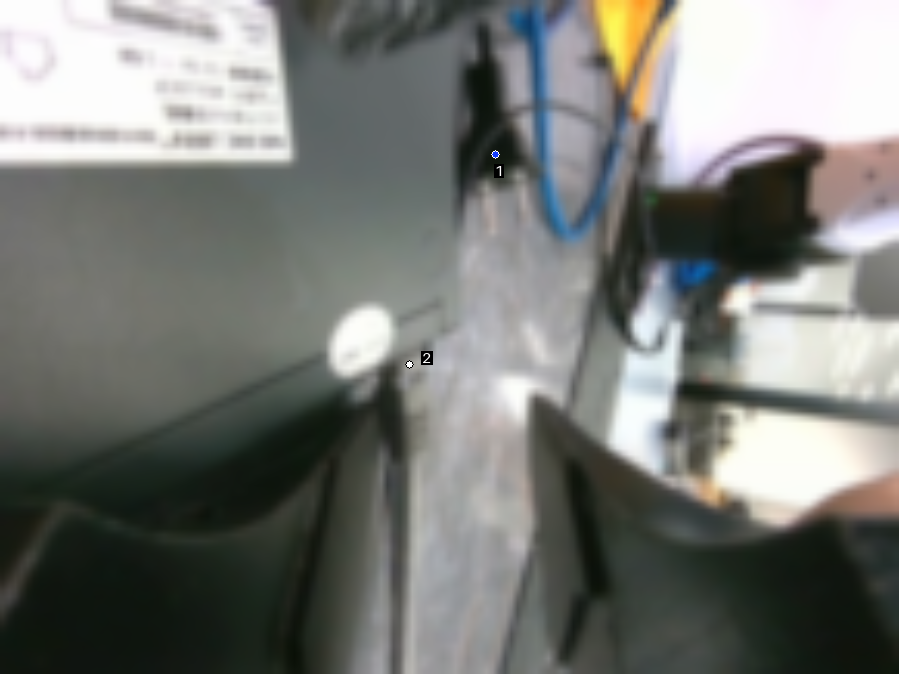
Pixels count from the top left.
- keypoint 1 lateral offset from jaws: 14mm to the right
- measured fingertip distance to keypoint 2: 28mm
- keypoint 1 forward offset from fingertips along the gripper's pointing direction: 79mm
